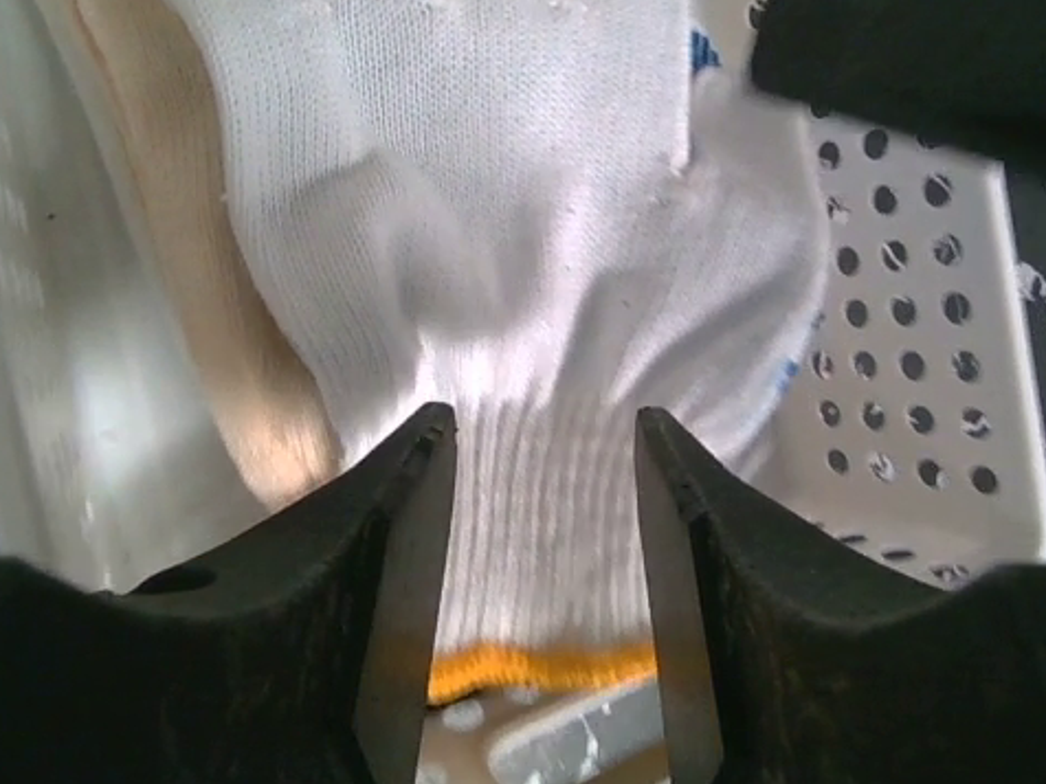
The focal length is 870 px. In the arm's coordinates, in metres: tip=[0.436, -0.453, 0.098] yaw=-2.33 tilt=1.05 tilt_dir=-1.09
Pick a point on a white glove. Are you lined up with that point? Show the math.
White glove: at (499, 178)
Going straight down, the gripper lands at: (476, 420)
Offset right in the image ≈ 0.004 m
Offset up in the image ≈ 0.051 m
Image right, in the arm's axes = (cos(yaw), sin(yaw)) = (cos(-2.33), sin(-2.33)) = (-0.688, -0.725)
Image up, in the arm's axes = (-sin(yaw), cos(yaw)) = (0.725, -0.688)
Move = offset right × image right + offset up × image up = 0.004 × (-0.688, -0.725) + 0.051 × (0.725, -0.688) = (0.034, -0.038) m
Target = tip + move = (0.436, -0.453) + (0.034, -0.038) = (0.470, -0.491) m
Distance to move = √(0.034² + (-0.038)²) = 0.051 m
Lined up (within 0.02 m)? 0.051 ≥ 0.02, so no
